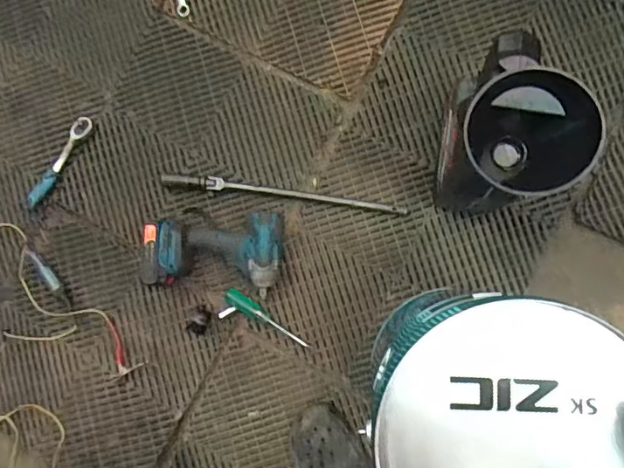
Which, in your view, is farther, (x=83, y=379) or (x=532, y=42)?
(x=83, y=379)

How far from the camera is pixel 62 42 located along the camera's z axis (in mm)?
966

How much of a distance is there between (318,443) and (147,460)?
1.064 feet

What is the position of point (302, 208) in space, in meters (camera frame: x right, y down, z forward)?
(-0.016, -0.046, 0.913)

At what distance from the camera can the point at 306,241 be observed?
91.2 cm

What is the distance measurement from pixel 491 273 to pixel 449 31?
1.437 ft

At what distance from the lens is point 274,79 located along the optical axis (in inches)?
37.01

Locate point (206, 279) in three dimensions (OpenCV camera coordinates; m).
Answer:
(-0.193, 0.084, 0.934)

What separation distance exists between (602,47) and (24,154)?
1.07 m

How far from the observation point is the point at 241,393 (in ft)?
2.98

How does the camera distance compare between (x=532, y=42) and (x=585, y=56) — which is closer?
(x=532, y=42)

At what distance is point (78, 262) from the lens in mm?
941

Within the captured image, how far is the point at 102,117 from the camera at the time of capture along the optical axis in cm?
95.4

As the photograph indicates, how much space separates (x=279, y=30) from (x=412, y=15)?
0.799 feet

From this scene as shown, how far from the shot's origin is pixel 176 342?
3.031 feet

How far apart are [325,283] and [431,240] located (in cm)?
20.1

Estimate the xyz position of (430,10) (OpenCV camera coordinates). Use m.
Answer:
(0.214, -0.405, 0.920)

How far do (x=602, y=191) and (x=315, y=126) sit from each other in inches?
20.02

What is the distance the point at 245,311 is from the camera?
0.90m

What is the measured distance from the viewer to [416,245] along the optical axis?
0.89 m
